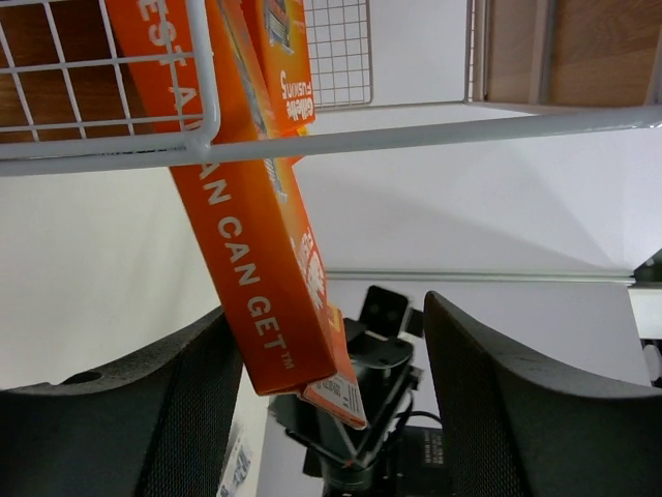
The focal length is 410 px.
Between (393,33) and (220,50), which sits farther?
(393,33)

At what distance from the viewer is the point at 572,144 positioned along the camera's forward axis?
667mm

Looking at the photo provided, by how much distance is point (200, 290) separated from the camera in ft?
2.278

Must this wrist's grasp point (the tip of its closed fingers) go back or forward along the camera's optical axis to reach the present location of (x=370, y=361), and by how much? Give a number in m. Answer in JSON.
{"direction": "forward", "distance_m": 0.126}

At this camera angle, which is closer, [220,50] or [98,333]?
[220,50]

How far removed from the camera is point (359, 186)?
0.813 metres

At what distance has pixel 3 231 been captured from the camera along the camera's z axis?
1.173ft

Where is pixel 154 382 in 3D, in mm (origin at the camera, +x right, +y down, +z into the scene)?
(-33, 24, 74)

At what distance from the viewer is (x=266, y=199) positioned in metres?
0.099

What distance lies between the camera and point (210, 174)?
97 mm

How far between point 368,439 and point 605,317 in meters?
1.007

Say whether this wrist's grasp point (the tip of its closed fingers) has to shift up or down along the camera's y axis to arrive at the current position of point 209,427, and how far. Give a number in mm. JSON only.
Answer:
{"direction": "down", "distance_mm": 27}

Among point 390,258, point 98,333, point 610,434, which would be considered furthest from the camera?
point 390,258

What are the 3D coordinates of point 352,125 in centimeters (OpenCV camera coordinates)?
(2.5, -20.2, 65.7)

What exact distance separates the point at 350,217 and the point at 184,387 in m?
0.848

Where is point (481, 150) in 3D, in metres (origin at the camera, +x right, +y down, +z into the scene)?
(0.249, -0.172, 0.697)

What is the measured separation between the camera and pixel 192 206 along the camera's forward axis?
0.099 metres

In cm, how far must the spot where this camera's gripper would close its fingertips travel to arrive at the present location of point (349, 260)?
98.8

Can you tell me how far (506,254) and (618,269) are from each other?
11.64 inches

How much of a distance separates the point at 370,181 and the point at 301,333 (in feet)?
2.321

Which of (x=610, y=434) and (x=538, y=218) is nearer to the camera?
(x=610, y=434)

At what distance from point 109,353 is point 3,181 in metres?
0.224

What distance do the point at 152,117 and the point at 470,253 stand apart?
102.1 cm

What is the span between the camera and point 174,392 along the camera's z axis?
8.2 cm

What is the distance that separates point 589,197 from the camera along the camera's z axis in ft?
2.582

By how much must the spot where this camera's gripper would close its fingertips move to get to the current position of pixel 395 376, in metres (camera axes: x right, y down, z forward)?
(0.045, 0.074, 0.149)

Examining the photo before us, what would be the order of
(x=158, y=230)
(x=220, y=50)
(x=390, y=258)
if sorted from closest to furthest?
(x=220, y=50)
(x=158, y=230)
(x=390, y=258)
